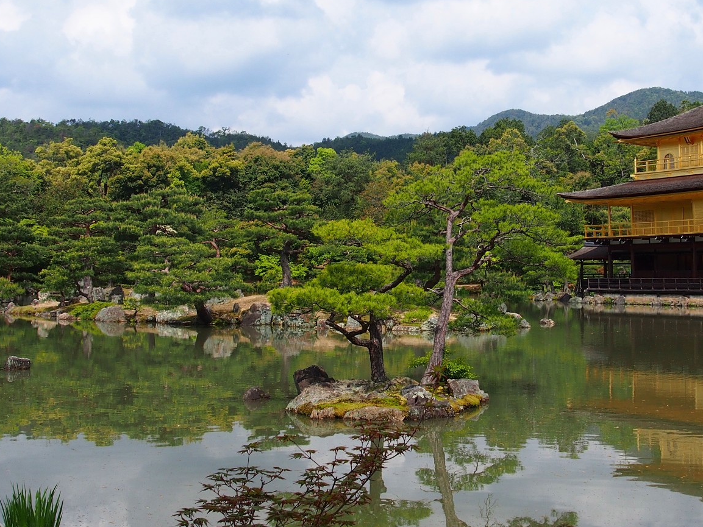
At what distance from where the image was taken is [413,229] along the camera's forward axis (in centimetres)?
1428

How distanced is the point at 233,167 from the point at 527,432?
112 ft

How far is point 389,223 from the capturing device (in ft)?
52.7

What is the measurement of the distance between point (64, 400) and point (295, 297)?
4216mm

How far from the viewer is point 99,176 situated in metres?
44.5

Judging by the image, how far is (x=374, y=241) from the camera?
12667mm

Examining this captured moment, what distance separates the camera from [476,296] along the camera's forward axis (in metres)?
15.6

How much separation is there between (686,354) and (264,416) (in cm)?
944

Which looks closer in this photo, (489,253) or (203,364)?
(489,253)

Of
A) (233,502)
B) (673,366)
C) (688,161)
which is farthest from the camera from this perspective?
(688,161)

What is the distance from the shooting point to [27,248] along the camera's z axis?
32090 millimetres

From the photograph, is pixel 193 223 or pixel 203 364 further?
pixel 193 223

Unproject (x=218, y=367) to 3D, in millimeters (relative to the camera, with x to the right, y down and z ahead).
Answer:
(-2534, 1998, 16746)

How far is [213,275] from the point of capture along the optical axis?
78.8 feet

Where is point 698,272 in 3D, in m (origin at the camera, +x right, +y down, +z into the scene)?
(12.60, 0.33, 29.52)

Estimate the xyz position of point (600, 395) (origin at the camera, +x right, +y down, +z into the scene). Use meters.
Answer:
(3.69, 1.97, 12.29)

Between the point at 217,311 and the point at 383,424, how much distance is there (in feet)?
69.9

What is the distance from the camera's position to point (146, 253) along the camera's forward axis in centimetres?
2611

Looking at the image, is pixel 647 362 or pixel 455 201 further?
pixel 647 362

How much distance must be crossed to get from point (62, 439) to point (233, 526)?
23.7ft

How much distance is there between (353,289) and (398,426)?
2423mm

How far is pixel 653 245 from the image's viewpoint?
3170 cm

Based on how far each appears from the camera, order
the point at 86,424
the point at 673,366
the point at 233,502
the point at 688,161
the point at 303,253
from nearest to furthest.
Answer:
the point at 233,502 → the point at 86,424 → the point at 673,366 → the point at 303,253 → the point at 688,161
